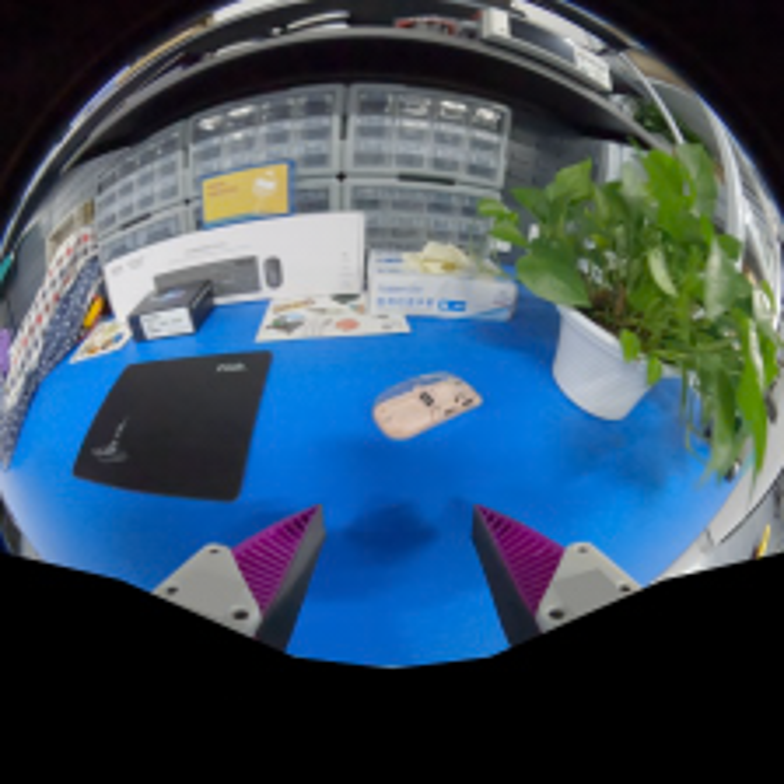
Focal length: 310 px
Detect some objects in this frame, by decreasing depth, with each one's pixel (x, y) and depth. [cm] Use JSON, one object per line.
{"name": "clear plastic drawer cabinet", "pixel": [400, 215], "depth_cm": 47.2}
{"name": "white keyboard box", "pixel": [309, 253], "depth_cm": 43.4}
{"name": "clear plastic drawer cabinet", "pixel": [323, 194], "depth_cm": 42.4}
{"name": "sticker sheet", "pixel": [285, 320], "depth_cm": 42.3}
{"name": "blue white glove box", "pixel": [393, 285], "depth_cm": 40.9}
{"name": "small black box", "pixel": [180, 309], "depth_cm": 36.2}
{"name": "yellow box", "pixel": [239, 194], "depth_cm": 34.6}
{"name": "beige computer mouse", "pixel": [421, 404], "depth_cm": 29.0}
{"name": "black mouse pad", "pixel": [176, 428], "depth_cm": 25.6}

